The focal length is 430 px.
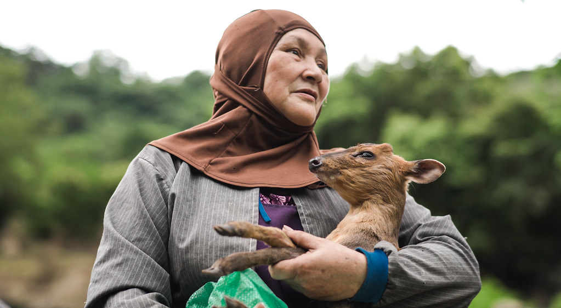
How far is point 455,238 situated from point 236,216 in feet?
3.72

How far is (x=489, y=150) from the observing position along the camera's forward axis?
15484 millimetres

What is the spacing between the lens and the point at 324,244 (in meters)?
1.77

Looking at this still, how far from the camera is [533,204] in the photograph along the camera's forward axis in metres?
14.2

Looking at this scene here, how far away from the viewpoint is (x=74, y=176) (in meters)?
20.1

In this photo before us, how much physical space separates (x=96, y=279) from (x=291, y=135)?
4.29ft

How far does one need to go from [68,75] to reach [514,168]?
126 ft

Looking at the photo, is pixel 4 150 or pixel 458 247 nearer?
pixel 458 247

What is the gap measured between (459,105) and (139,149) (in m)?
18.2

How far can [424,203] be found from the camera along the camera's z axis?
16.9 m

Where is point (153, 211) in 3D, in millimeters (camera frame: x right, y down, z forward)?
(-596, 268, 1994)

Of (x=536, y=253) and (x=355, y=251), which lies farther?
(x=536, y=253)

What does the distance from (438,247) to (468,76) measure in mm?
19339

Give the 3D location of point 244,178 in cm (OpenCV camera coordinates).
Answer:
(-19, 13, 222)

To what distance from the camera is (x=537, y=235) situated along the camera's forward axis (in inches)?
594

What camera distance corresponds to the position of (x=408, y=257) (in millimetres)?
1951

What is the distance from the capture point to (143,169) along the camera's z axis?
2.11 metres

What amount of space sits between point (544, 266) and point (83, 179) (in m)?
19.2

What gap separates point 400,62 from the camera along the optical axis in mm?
21922

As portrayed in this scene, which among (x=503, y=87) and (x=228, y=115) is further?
(x=503, y=87)

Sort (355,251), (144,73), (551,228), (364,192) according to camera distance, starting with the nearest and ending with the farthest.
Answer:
(355,251) → (364,192) → (551,228) → (144,73)

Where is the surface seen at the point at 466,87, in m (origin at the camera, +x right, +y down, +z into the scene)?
(8.13, -2.91, 18.62)

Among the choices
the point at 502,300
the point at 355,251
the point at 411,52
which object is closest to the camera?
the point at 355,251
